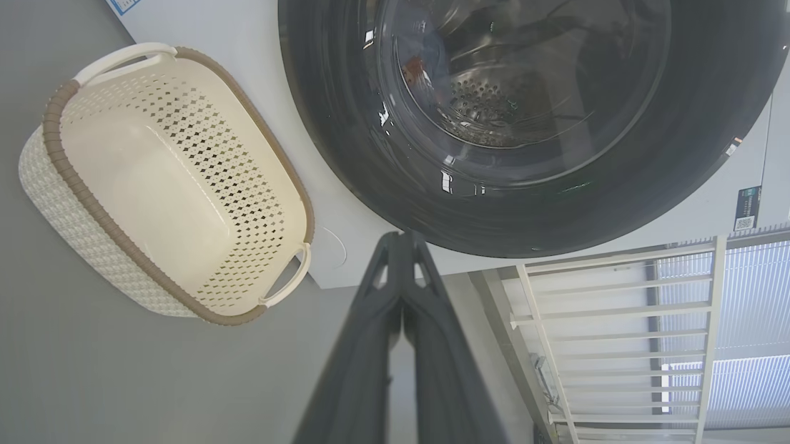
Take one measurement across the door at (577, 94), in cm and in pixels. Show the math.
True span ~ 45.8 cm
Opposite edges: (292, 94), (769, 94)
Span in the image = 769 - 292 = 477 px
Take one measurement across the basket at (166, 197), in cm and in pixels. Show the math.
True span ~ 23.3 cm
Opposite edges: (86, 261), (263, 120)
Span in the image = sqrt((263 - 86)**2 + (261 - 120)**2) = 226 px
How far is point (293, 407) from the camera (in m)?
0.530
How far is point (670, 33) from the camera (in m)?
0.314
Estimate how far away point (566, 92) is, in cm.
38.1
